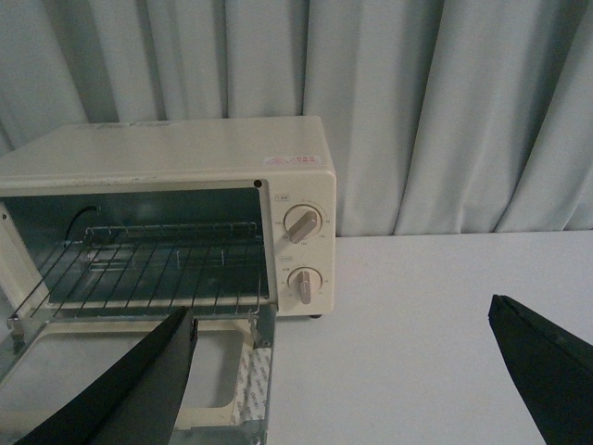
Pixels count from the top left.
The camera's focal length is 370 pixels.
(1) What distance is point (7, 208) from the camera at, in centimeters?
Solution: Depth: 34.2 centimeters.
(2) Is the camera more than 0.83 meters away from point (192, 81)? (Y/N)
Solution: N
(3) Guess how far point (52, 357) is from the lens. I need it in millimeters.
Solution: It's 402 millimeters away.
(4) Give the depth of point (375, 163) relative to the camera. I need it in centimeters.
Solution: Its depth is about 52.2 centimeters.
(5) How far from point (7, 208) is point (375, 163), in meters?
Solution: I get 0.429 meters.
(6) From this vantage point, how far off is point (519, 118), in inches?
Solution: 19.3 inches.
